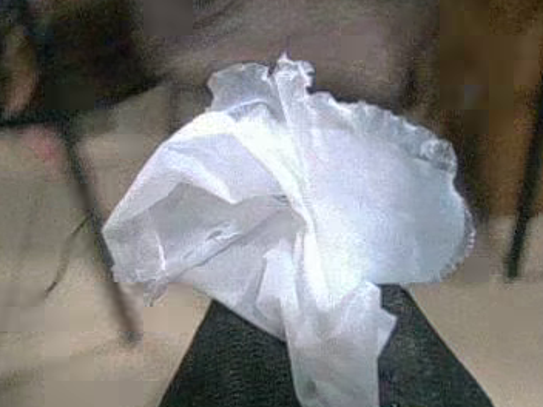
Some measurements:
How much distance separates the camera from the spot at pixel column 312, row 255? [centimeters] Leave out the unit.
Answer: 7
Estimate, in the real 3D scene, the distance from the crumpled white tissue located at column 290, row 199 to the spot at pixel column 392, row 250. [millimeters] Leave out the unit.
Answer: 15
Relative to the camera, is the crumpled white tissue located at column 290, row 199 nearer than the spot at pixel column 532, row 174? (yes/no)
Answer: yes
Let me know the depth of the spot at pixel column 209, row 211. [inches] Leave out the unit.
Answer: 3
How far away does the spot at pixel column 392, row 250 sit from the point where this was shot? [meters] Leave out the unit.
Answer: 0.08
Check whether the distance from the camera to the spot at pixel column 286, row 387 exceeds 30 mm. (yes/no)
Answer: yes
